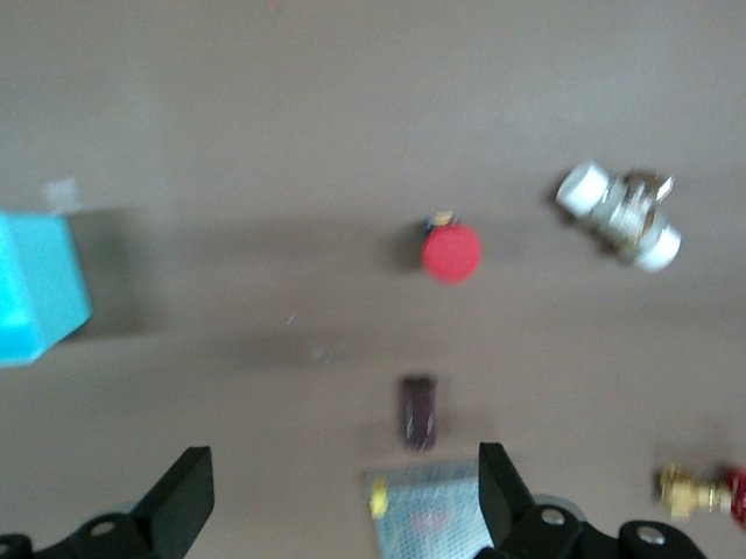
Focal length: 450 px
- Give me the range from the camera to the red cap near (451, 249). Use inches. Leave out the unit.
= 12.1
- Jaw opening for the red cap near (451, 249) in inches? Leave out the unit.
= 1.6
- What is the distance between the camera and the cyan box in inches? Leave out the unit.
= 13.3
